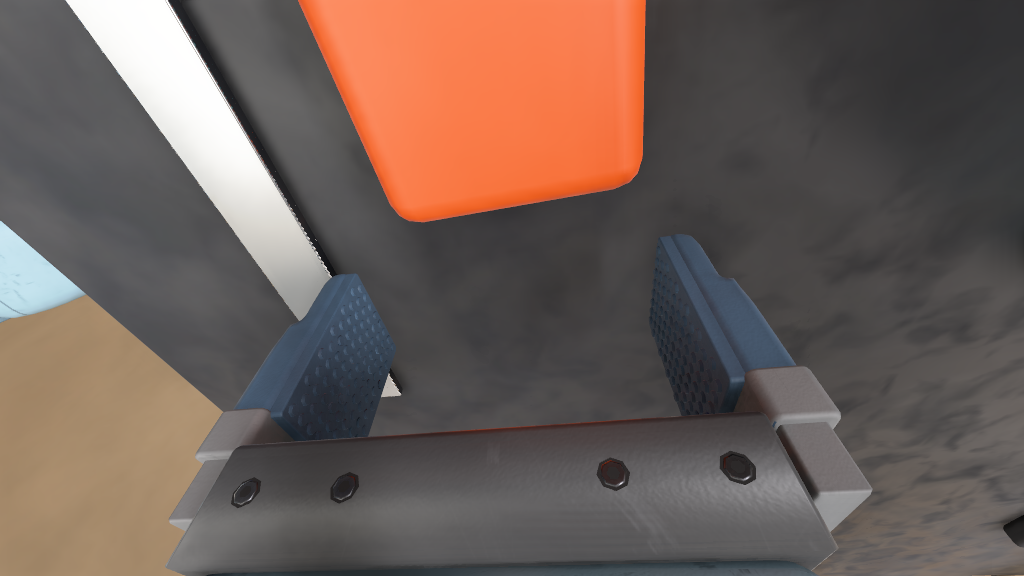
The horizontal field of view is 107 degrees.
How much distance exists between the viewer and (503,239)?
154 mm

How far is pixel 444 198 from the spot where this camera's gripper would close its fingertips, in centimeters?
4.7

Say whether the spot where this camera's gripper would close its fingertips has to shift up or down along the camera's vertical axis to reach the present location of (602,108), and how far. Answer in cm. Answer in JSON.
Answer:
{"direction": "up", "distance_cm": 4.3}

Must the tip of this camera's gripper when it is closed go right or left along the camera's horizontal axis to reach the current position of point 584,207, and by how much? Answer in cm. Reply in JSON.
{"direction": "right", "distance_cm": 2.8}

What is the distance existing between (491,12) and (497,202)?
0.131 ft

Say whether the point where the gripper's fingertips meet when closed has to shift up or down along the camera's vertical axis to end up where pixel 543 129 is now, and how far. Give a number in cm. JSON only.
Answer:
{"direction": "up", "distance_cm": 3.9}

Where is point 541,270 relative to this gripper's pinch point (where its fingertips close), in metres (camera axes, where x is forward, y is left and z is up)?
(0.033, -0.013, 0.011)

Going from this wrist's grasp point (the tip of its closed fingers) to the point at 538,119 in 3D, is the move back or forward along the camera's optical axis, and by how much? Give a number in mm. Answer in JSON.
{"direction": "back", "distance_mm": 47}

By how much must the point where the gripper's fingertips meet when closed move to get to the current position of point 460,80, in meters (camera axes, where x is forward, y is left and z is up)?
(-0.052, 0.010, 0.047)

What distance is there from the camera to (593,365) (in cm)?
20.5

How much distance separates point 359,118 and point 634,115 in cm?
6.1

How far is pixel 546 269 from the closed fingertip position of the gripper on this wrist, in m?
0.038

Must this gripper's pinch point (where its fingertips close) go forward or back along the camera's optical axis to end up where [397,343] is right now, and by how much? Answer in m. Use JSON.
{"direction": "forward", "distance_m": 0.065}

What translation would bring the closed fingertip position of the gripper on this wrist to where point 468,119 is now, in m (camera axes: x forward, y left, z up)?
(-0.047, 0.009, 0.041)

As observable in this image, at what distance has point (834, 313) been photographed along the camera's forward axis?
0.177 m

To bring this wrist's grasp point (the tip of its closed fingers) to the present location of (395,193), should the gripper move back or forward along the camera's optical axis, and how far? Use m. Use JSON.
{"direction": "back", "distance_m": 0.034}

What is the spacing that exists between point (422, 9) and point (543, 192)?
45 mm

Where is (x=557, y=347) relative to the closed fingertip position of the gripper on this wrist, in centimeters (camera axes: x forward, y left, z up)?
(6.5, -2.4, -2.7)

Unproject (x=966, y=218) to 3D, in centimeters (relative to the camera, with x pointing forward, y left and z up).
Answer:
(14.5, -17.2, 2.6)

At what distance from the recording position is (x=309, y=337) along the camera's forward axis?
10.3 cm
